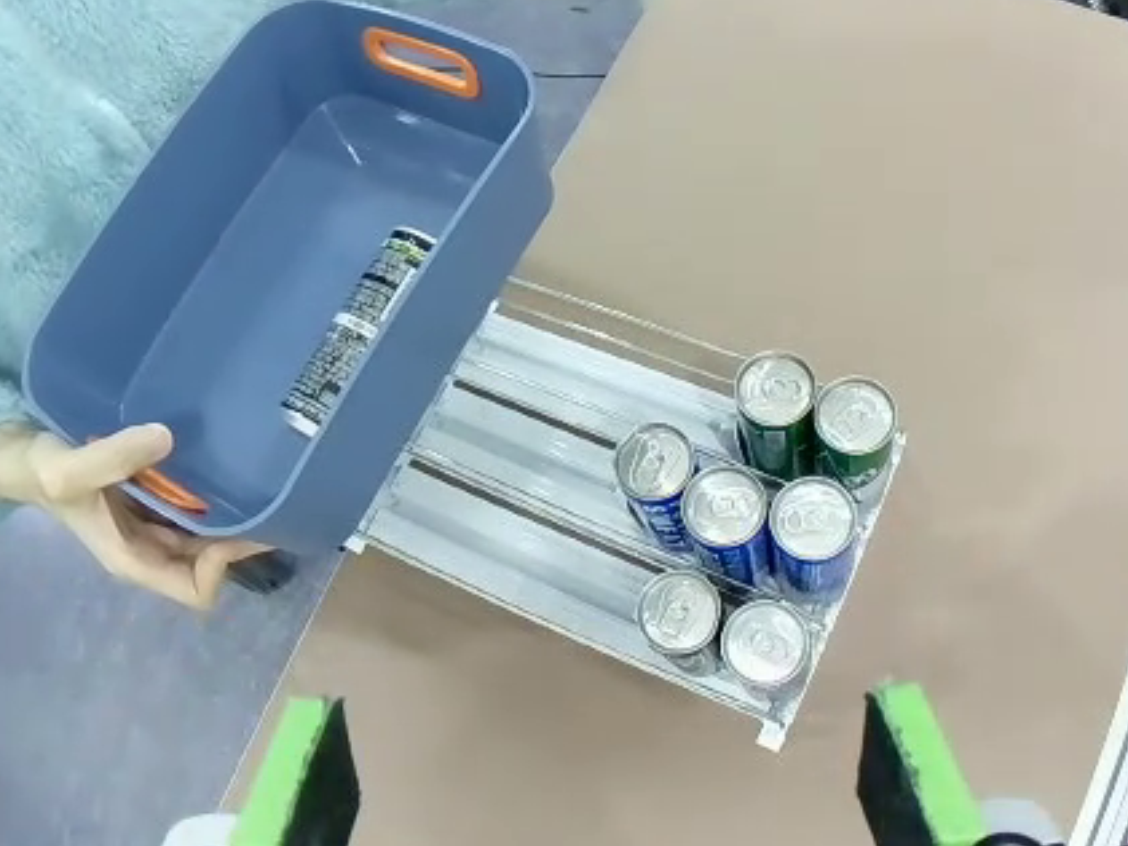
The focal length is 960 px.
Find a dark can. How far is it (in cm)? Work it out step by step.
Pixel: (655, 456)
Endpoints: (620, 482), (687, 489)
Span in pixels = sqrt((687 - 620)^2 + (489 - 482)^2) = 67 px
Physical span: about 4.1 cm
Depth = focal length * physical span / span in pixels = 960 * 4.1 / 67 = 58.7 cm
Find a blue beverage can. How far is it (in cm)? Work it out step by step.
Pixel: (727, 496)
Endpoints: (688, 529), (765, 526)
Span in pixels = sqrt((765 - 688)^2 + (529 - 526)^2) = 77 px
Physical span: about 4.6 cm
Depth = focal length * physical span / span in pixels = 960 * 4.6 / 77 = 57.4 cm
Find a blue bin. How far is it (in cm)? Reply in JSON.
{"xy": [352, 121], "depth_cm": 58.1}
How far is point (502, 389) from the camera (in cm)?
78.5
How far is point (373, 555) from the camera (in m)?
0.75
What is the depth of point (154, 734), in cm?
165.7
